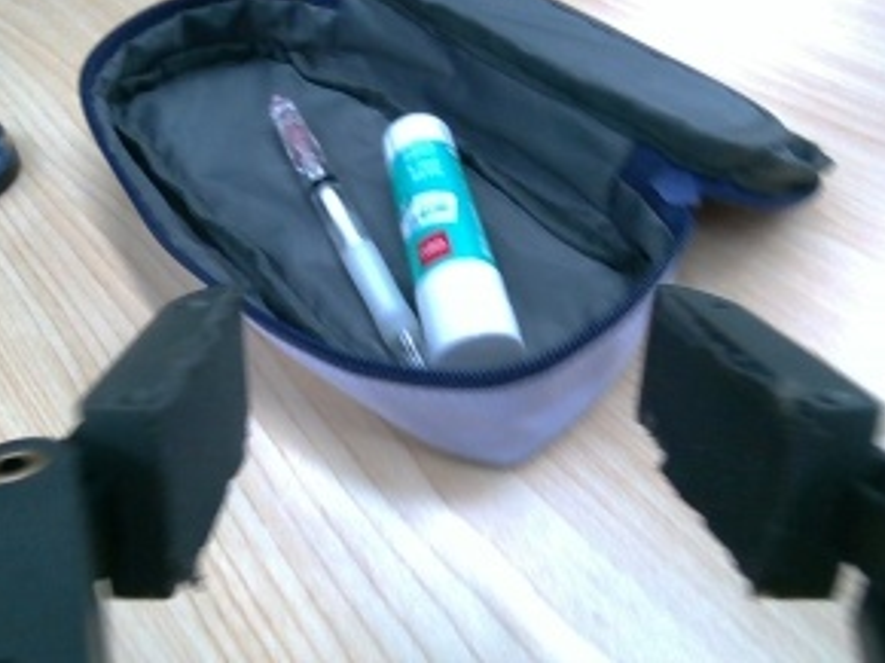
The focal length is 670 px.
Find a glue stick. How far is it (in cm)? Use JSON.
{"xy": [462, 304], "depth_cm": 17.7}
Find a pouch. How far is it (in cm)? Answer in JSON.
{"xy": [605, 135], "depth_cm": 20.6}
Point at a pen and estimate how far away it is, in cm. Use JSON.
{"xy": [392, 313], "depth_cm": 19.8}
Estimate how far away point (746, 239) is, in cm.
23.2
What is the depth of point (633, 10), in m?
0.332
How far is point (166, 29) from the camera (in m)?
0.265
